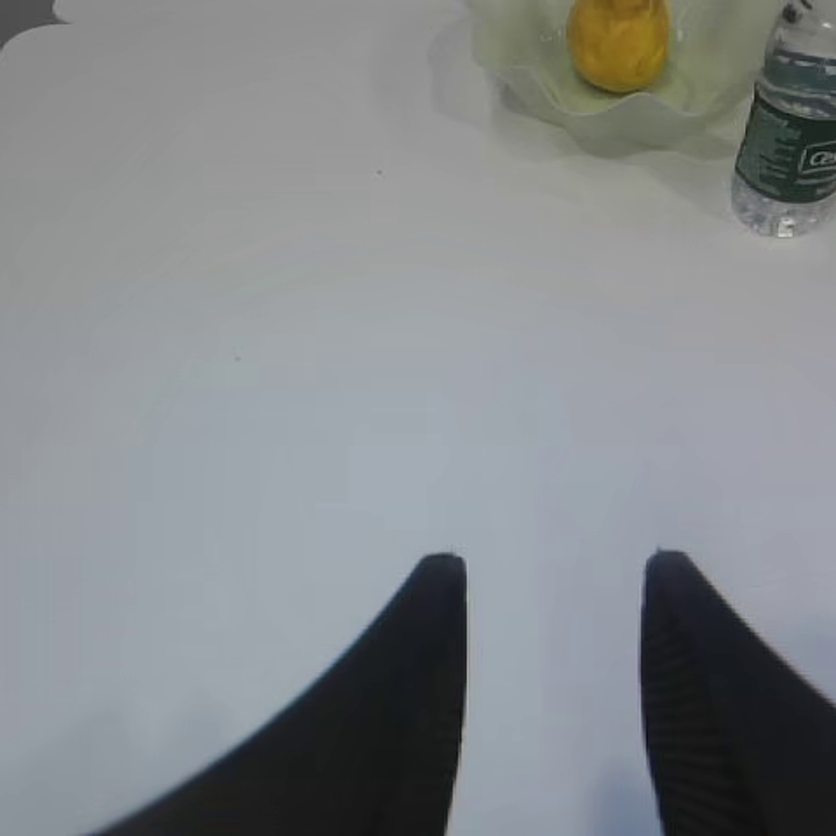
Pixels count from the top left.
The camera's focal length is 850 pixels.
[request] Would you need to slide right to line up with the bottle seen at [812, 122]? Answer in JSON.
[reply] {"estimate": true}
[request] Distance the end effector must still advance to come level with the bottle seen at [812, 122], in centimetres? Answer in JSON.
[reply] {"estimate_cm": 35.8}
